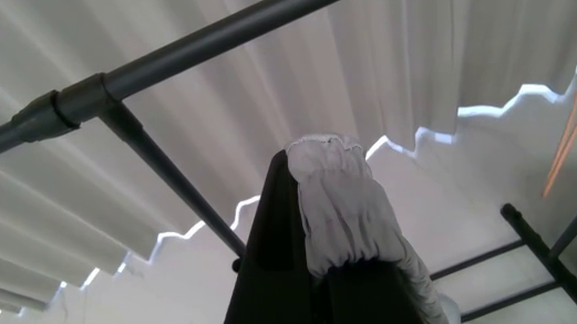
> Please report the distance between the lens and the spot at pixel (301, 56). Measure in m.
Along the camera's viewing axis, the spot at pixel (301, 56) is 1.083 m out.
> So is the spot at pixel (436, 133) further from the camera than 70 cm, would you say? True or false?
True
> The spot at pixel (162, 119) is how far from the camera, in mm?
From the viewpoint of this photo, the spot at pixel (162, 119) is 1096 mm away.
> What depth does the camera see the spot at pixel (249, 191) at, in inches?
The spot at pixel (249, 191) appears at a camera distance of 58.9 in.
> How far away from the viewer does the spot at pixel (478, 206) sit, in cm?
The spot at pixel (478, 206) is at a depth of 129.3 cm.
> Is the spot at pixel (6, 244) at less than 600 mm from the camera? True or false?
False
